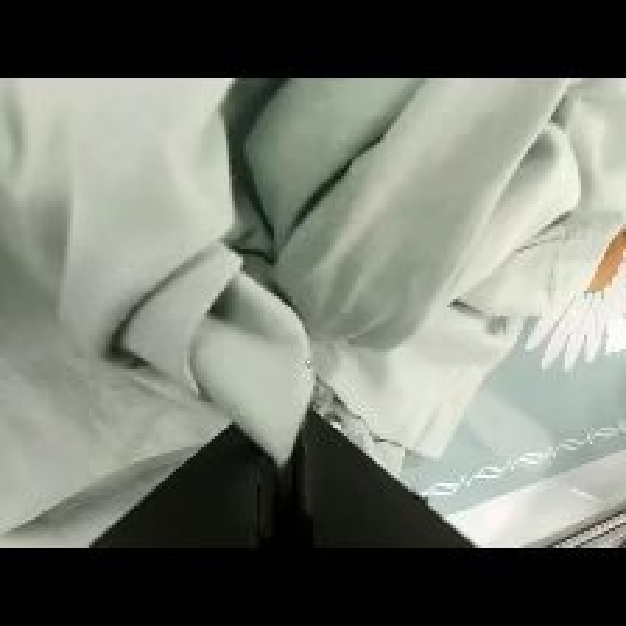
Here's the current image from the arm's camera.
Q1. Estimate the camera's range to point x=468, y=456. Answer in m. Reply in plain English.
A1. Point x=468, y=456 lies at roughly 0.345 m from the camera.

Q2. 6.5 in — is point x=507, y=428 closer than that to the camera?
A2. No.

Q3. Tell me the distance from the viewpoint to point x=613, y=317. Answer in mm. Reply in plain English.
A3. From the viewpoint of this photo, point x=613, y=317 is 371 mm away.

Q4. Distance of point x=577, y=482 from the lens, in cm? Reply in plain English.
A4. The camera is separated from point x=577, y=482 by 42.6 cm.

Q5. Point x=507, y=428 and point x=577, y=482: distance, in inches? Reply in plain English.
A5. The distance separating point x=507, y=428 and point x=577, y=482 is roughly 4.2 in.

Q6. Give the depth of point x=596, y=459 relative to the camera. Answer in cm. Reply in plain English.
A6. The range from the camera to point x=596, y=459 is 42.8 cm.

